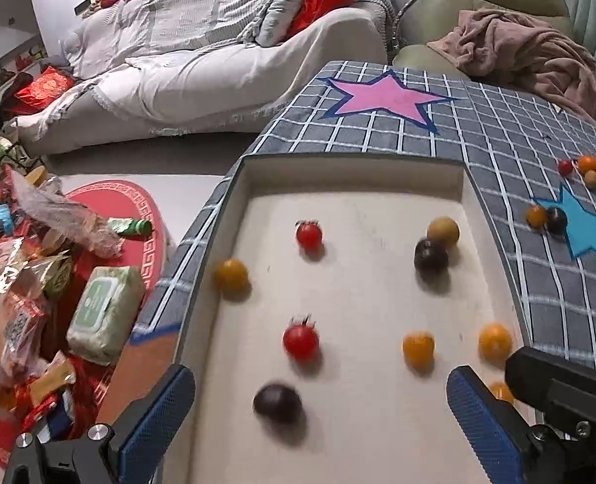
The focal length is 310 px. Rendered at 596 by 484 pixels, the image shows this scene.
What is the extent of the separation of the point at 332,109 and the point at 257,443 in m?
0.396

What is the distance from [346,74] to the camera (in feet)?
1.610

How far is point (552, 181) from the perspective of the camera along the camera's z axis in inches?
10.97

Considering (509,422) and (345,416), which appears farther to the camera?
(345,416)

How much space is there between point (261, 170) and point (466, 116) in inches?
12.72

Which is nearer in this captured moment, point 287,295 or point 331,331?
point 331,331

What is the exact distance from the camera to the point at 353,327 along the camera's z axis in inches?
7.48

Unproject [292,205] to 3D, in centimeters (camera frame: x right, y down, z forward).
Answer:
(-0.5, -3.3, 27.0)

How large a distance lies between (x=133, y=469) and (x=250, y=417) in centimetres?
11.2

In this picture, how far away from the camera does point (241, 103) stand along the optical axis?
102.9 cm

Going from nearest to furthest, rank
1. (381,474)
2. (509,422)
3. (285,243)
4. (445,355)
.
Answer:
(509,422), (381,474), (445,355), (285,243)

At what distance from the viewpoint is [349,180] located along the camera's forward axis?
0.275m

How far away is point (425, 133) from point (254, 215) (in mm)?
241

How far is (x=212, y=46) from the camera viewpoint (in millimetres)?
1155

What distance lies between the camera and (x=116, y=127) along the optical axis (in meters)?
1.284

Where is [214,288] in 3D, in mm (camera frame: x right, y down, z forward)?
(-60, 32, 212)

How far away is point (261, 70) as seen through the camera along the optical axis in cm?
91.6

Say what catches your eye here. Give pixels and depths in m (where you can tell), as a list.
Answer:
- white-floored tray (352, 165): 0.268 m
- covered sofa (198, 70): 1.003 m
- pink blanket (529, 55)
- wipes pack (107, 312): 0.382 m
